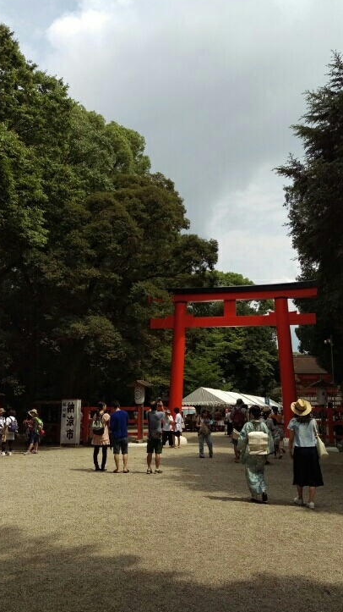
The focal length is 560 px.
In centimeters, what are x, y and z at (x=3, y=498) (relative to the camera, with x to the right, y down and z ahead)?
(-264, 302, 870)

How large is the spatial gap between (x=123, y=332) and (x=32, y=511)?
612 inches

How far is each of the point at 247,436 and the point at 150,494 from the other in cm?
184

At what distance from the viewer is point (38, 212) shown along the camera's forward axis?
751 inches

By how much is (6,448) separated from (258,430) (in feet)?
37.0

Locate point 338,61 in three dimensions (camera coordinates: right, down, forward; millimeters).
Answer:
(3845, -5627, 12899)

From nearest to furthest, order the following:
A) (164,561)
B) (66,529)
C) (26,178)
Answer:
(164,561) → (66,529) → (26,178)

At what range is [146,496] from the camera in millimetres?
8601

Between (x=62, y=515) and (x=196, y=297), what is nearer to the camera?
(x=62, y=515)

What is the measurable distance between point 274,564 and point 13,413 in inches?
620

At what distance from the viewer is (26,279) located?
22313mm

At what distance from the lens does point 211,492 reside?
9191 millimetres

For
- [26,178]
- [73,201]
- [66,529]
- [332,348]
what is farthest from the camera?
[332,348]

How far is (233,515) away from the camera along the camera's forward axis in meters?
7.10

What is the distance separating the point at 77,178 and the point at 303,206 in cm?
1258

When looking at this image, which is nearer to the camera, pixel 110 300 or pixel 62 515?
pixel 62 515

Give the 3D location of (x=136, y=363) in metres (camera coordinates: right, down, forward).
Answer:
(-1.48, 2.42, 23.38)

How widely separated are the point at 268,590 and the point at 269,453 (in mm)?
4082

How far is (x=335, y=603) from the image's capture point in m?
3.97

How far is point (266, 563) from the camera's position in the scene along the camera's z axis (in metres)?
4.94

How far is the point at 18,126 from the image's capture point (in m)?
21.0

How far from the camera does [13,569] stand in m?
4.80
